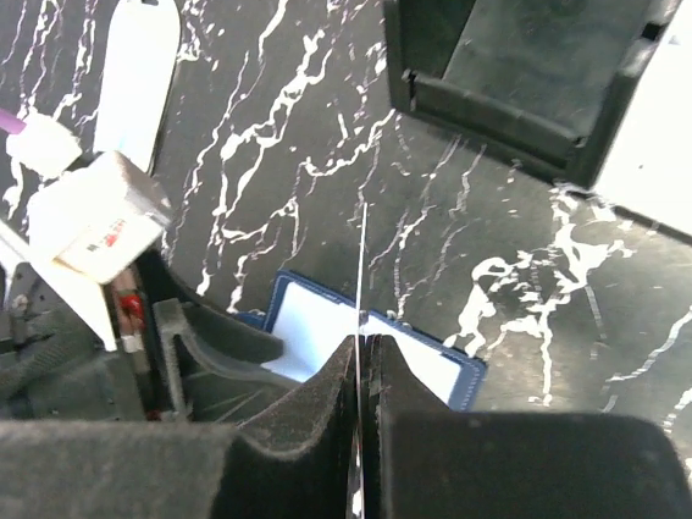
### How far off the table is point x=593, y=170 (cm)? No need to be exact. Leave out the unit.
4

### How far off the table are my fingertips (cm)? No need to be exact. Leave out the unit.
15

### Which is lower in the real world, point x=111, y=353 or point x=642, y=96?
point x=642, y=96

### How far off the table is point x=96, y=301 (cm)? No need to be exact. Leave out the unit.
15

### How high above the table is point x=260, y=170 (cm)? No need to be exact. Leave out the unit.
0

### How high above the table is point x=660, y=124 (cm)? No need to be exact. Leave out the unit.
6

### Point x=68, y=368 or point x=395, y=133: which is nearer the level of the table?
point x=395, y=133

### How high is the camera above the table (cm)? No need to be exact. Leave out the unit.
28

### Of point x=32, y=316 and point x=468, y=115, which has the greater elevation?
point x=32, y=316

